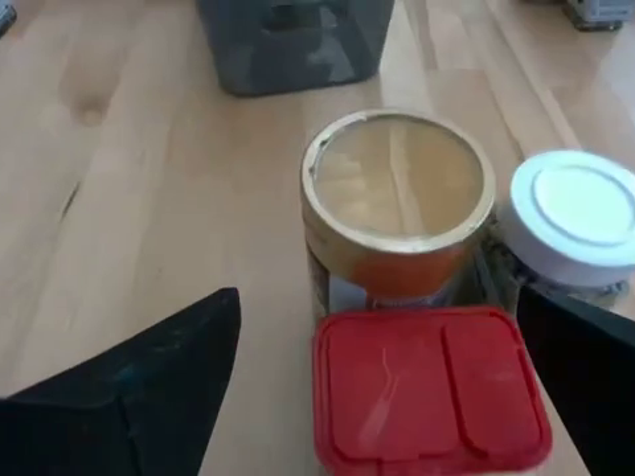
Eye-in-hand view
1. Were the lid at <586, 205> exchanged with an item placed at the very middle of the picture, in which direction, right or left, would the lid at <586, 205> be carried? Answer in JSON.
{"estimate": "left"}
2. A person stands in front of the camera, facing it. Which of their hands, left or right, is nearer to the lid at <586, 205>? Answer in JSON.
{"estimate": "left"}
